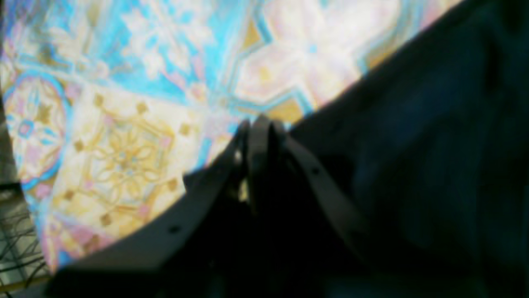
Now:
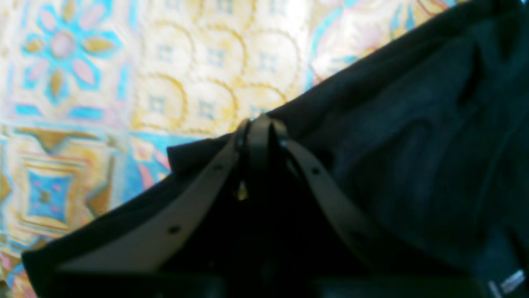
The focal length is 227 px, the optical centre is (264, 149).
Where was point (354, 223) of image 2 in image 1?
on the gripper
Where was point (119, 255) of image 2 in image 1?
on the gripper
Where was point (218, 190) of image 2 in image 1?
on the gripper
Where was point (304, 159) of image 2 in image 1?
on the gripper
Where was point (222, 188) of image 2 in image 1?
on the gripper
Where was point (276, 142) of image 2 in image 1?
on the gripper
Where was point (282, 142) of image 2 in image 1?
on the gripper
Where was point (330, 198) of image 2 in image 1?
on the gripper
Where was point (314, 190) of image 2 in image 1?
on the gripper
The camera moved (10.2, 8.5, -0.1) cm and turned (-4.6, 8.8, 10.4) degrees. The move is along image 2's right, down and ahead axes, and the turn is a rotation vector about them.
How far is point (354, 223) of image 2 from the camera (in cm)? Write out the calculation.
In image 1: it moves with the camera, so can't triangulate
Estimated depth: about 5.9 cm
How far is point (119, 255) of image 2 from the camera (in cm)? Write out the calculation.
In image 1: it moves with the camera, so can't triangulate
Estimated depth: about 4.8 cm
